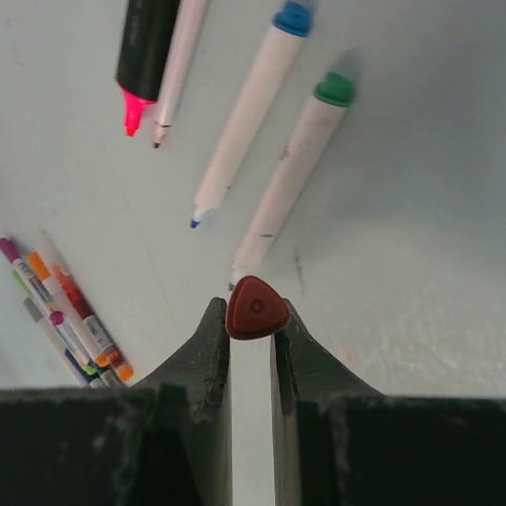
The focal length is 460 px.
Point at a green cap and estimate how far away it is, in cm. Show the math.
Location: (334, 90)
Opposite edges: (320, 83), (353, 97)
Size in pixels = √((353 - 320)² + (97 - 83)²) = 36 px
Real size ≈ 1.2 cm
Depth = focal length × real size / size in pixels = 460 × 1.2 / 36 = 15.3 cm
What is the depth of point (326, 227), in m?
0.176
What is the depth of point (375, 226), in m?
0.161
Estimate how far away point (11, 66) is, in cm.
32.7
